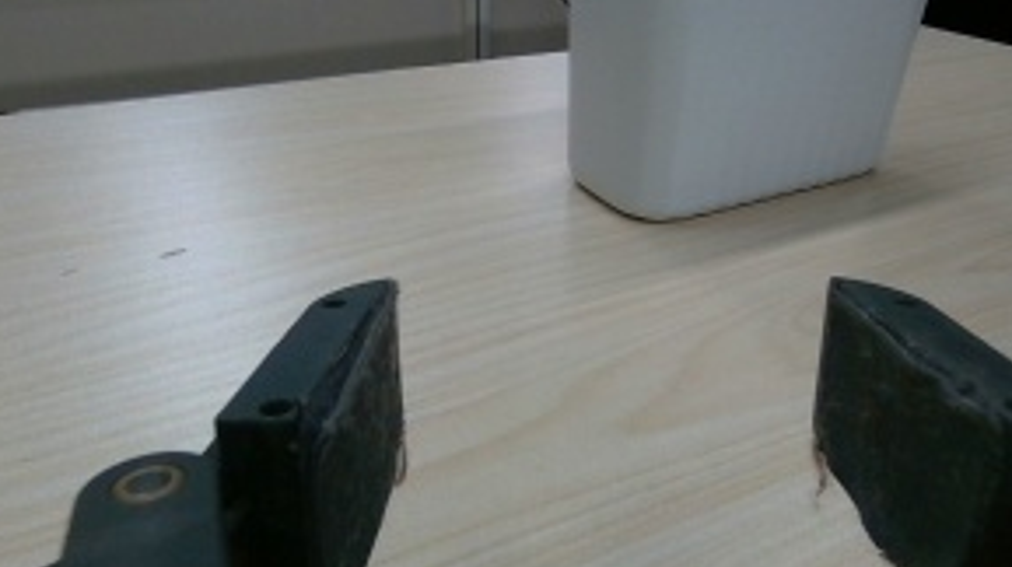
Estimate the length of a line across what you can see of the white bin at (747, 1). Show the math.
Real size ≈ 14.0 cm
Edge pixels: (573, 53), (906, 58)
Size in the image = √((906 - 573)² + (58 - 53)²) = 333 px
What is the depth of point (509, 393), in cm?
20.6
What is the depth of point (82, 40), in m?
1.313
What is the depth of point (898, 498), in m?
0.084
